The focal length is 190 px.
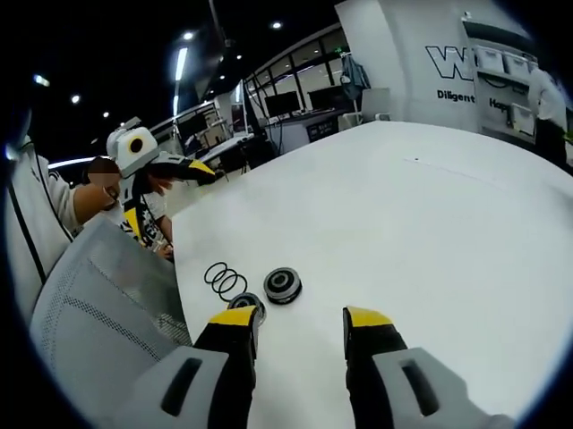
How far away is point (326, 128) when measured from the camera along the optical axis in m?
2.11

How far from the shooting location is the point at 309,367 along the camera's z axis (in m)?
0.13

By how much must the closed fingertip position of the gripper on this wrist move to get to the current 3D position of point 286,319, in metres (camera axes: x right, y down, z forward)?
(-0.013, 0.043, 0.054)

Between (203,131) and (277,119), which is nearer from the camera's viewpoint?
(277,119)

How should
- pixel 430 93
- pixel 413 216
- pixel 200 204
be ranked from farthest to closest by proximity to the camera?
pixel 430 93 → pixel 200 204 → pixel 413 216

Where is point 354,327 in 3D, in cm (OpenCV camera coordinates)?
(2.6, 4.8, 7.1)

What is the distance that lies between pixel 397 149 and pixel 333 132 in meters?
1.92

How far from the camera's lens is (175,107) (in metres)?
3.56

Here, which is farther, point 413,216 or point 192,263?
point 192,263

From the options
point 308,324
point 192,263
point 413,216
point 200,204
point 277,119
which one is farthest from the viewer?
point 277,119

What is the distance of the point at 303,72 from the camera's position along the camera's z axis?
3106 millimetres

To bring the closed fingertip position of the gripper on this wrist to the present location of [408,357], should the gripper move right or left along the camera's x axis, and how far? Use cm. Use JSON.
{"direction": "right", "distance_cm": 3.4}

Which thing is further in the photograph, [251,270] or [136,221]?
[251,270]

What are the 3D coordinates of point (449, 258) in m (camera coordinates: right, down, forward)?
(0.186, 0.047, 0.168)

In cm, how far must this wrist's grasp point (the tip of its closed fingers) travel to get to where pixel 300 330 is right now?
6.2

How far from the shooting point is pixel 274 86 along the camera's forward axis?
3.85 metres

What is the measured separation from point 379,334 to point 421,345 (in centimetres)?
11.1

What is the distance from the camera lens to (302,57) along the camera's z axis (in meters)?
2.87

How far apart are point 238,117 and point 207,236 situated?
637 mm

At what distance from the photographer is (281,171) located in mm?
564

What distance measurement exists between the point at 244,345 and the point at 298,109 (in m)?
3.06

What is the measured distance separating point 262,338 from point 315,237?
15.9 centimetres

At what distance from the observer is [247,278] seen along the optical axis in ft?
0.80

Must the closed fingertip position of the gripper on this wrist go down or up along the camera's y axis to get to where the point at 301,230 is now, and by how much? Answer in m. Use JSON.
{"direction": "up", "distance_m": 0.045}

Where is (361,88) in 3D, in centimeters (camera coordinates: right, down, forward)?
(82.5, -161.7, 183.5)

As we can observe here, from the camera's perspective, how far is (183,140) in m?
3.02

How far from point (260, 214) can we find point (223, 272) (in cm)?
14.9
